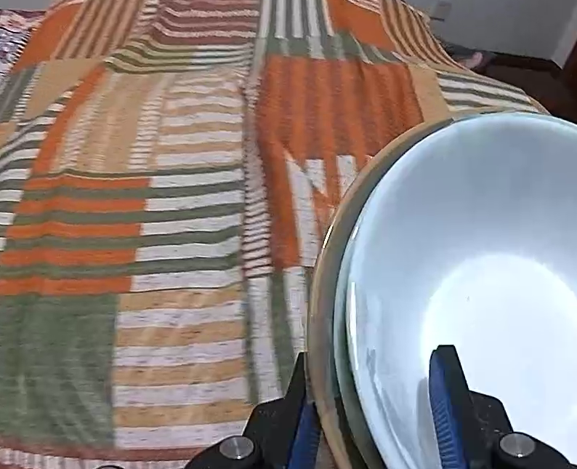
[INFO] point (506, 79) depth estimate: 189cm.
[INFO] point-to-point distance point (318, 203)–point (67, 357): 19cm.
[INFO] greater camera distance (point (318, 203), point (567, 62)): Point (567, 62).
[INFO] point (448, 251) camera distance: 14cm.
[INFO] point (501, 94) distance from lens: 47cm.
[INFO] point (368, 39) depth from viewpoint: 59cm.
